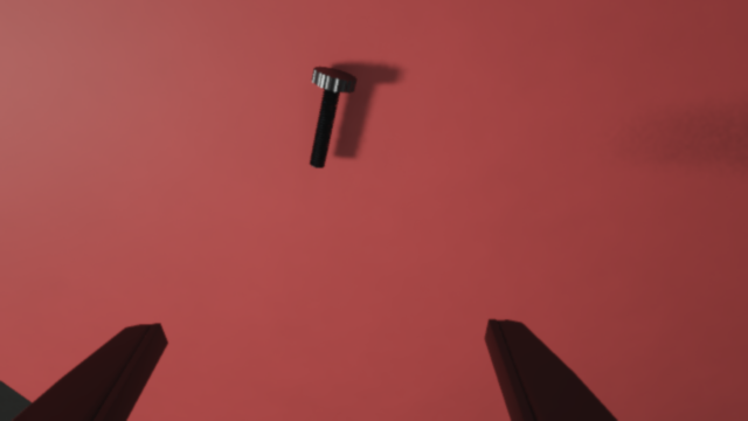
Prompt: Quick sanity check: is pixel (382, 263) closer than 31 cm to the end effector tips?
Response: Yes.

Prompt: Quick sanity check: is the bolt closer than 20 cm to the end effector tips?
Response: Yes.

Prompt: Quick sanity check: is pixel (710, 267) closer than 60 cm to the end effector tips?
Response: Yes.

